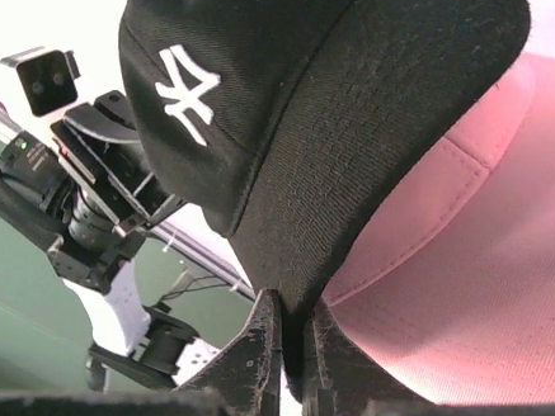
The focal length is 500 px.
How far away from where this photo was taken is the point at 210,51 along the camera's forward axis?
140 mm

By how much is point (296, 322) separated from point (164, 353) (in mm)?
594

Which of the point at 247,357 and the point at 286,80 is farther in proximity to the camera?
the point at 286,80

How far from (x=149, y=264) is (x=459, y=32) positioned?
910 mm

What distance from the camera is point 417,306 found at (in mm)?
160

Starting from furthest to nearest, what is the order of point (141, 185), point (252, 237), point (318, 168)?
point (141, 185) > point (252, 237) > point (318, 168)

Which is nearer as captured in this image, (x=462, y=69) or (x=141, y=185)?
(x=462, y=69)

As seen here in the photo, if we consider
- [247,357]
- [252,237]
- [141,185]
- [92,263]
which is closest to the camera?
[247,357]

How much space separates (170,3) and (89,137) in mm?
247

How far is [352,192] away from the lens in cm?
11.3

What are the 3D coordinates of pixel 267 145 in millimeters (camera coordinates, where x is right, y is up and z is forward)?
(-3, 17, 136)

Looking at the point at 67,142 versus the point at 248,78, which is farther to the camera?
the point at 67,142

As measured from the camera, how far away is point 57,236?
1.551 feet

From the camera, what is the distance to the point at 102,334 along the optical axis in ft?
2.048

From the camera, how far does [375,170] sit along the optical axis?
11.0cm

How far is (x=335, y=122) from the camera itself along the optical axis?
0.391ft

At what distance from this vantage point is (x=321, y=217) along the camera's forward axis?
4.70 inches

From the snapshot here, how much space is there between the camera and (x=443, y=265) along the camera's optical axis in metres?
0.161

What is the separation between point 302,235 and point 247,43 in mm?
53

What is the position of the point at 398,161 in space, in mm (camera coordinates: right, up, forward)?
(26, 10, 108)

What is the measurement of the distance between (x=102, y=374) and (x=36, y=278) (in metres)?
1.203

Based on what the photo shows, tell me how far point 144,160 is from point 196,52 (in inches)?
9.13

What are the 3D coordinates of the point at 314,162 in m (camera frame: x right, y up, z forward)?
(0.009, 0.011, 0.123)
